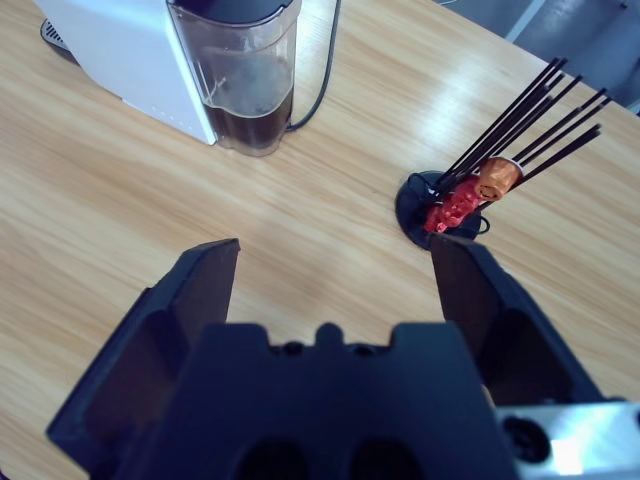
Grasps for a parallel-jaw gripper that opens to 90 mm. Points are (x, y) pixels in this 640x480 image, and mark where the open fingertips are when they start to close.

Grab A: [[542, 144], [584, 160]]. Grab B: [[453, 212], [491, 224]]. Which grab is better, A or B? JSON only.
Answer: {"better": "A", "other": "misses"}

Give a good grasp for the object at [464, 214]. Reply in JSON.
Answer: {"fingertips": [[509, 97], [566, 168]]}

